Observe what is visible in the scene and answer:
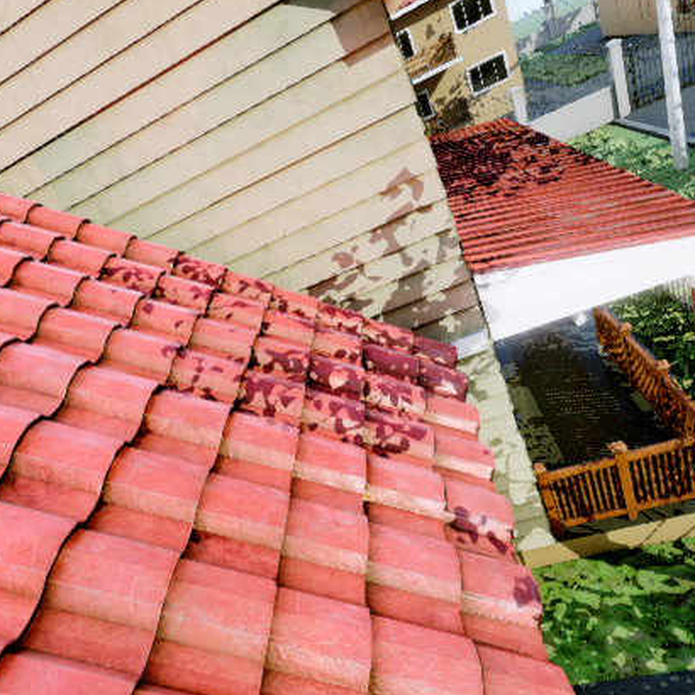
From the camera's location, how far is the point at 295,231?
479 centimetres

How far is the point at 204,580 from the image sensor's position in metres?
2.04

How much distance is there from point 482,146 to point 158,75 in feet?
22.4

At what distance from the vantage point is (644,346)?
30.5 ft

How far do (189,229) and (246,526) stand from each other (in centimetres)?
315

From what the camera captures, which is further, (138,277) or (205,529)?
(138,277)

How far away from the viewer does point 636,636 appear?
220 inches

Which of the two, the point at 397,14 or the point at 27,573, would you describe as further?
the point at 397,14

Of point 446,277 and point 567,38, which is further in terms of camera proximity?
point 567,38

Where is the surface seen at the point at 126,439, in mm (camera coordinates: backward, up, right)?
(-2617, -474, -1130)

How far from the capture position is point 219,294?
14.2 ft

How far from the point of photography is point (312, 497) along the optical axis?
9.25 ft

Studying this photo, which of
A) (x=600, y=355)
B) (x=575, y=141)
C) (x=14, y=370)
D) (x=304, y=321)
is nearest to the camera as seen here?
(x=14, y=370)

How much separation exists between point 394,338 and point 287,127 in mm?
1907

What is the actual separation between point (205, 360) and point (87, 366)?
2.39 feet

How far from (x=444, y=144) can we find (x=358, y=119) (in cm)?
688

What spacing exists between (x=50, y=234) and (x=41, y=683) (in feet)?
11.3

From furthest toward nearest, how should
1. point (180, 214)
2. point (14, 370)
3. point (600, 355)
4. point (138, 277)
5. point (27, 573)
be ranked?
1. point (600, 355)
2. point (180, 214)
3. point (138, 277)
4. point (14, 370)
5. point (27, 573)

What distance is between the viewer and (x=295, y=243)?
190 inches

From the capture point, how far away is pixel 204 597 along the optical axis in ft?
6.48

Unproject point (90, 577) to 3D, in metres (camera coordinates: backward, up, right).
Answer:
(-1.87, -0.87, -0.97)

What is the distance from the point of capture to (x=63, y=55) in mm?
4163

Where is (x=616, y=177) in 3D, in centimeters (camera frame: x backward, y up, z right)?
(-664, 185, 294)
